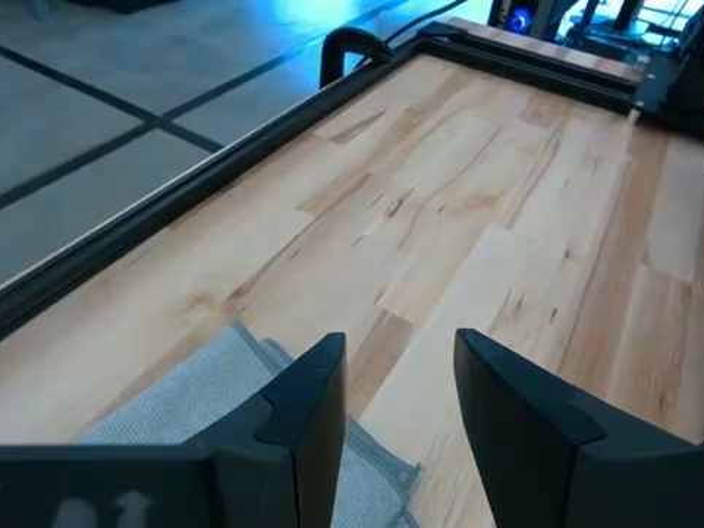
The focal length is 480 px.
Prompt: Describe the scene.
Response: A light wooden tabletop with a black frame along its edges fills most of the view. A folded grey-blue cloth lies on it near the dark gripper fingers at the bottom. Beyond the table is a grey floor with dark lines, and some dark equipment sits at the far end.

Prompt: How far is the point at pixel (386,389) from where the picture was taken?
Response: approximately 31.2 centimeters

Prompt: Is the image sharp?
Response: No, slightly soft

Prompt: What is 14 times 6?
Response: 14 times 6 is 84.

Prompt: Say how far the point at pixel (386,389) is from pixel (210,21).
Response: approximately 316.1 centimeters

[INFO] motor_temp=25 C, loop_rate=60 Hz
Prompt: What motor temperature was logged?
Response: The logged motor temperature was 25 C.

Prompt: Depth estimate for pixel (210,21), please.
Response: approximately 291.0 centimeters

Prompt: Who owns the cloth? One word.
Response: Unknown

